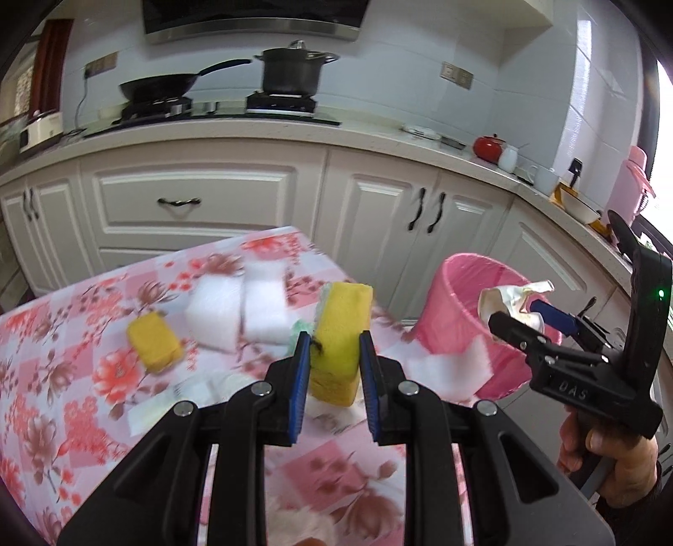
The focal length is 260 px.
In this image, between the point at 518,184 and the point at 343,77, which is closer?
the point at 518,184

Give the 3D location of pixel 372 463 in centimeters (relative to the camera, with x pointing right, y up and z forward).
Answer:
(3.5, -17.8, 19.7)

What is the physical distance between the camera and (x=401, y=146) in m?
0.525

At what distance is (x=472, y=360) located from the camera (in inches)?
9.76

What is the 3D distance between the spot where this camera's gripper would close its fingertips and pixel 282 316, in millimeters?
170

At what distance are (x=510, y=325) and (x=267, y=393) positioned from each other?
162 millimetres

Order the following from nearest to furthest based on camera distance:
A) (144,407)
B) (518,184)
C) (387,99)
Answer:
1. (144,407)
2. (518,184)
3. (387,99)

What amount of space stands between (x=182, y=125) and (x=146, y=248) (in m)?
0.396

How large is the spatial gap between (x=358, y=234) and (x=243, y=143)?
382 mm

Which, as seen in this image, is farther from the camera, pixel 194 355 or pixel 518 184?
pixel 518 184

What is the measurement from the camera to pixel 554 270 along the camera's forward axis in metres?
0.509

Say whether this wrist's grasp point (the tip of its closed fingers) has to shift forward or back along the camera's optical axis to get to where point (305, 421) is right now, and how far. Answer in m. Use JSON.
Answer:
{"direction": "forward", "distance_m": 0.093}

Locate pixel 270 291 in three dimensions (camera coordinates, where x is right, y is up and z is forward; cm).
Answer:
(-7.9, -1.8, 30.8)

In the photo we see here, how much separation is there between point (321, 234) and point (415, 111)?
815 millimetres

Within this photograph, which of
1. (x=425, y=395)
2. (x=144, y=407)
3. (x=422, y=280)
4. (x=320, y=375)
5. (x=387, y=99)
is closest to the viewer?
(x=425, y=395)

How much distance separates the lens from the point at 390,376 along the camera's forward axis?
0.292ft

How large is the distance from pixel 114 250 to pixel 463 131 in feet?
5.116

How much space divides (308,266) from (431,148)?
0.422 m

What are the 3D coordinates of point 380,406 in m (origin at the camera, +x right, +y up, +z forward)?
(0.014, -0.041, 0.074)

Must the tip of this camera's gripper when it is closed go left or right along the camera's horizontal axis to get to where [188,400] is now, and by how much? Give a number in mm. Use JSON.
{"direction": "left", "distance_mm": 129}

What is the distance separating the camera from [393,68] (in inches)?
32.99

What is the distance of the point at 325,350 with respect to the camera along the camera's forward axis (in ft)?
0.407

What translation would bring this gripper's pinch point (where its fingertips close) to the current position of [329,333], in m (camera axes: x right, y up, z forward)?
(-0.003, 0.006, -0.001)

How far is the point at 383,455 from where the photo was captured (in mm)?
204

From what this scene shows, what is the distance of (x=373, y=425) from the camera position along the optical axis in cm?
7.1

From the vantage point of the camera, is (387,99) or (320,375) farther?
(387,99)

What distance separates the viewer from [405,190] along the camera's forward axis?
0.631 m
